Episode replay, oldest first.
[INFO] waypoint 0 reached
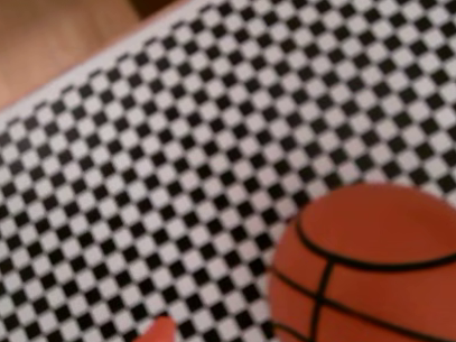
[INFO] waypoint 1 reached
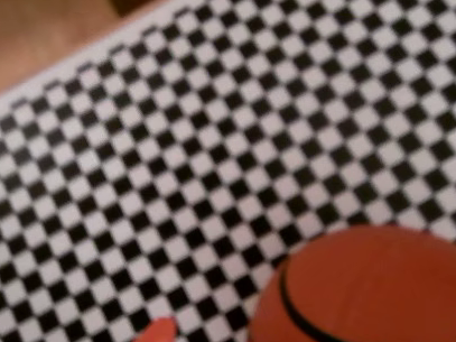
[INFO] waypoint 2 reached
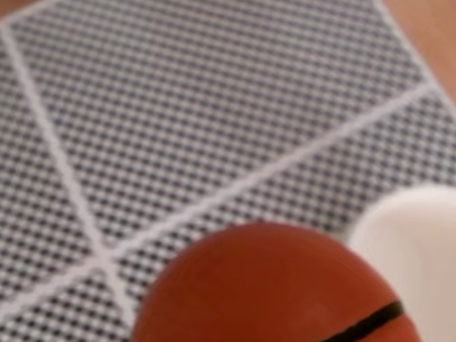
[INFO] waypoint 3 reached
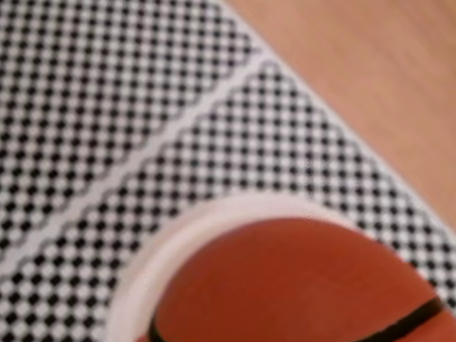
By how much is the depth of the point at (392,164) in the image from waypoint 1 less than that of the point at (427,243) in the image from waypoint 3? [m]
0.097 m
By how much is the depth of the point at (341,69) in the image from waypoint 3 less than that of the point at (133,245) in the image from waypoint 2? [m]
0.049 m
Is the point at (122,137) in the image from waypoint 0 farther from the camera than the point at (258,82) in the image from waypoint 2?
no
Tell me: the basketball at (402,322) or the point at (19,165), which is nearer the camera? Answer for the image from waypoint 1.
the basketball at (402,322)
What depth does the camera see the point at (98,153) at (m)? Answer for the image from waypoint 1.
0.131 m
